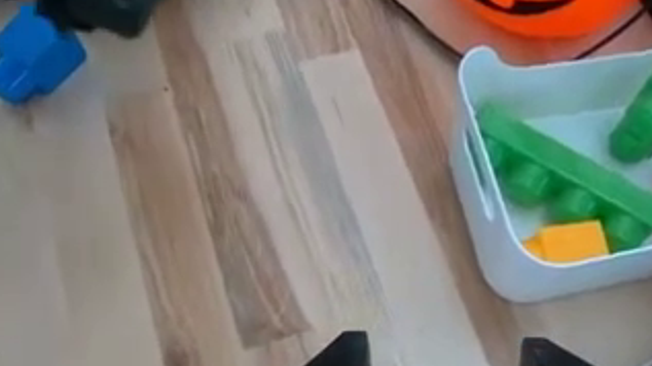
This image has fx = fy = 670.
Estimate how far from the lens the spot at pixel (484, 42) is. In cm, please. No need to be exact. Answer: Depth: 48 centimetres.
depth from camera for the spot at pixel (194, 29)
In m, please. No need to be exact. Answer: Roughly 0.49 metres.
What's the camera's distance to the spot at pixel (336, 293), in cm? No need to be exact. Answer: Around 40 centimetres.
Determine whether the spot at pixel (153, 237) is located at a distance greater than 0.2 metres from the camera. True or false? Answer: true
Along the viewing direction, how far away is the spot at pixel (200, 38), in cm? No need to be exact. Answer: Roughly 48 centimetres.
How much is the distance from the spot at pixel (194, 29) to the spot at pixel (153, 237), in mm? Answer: ~159 millimetres
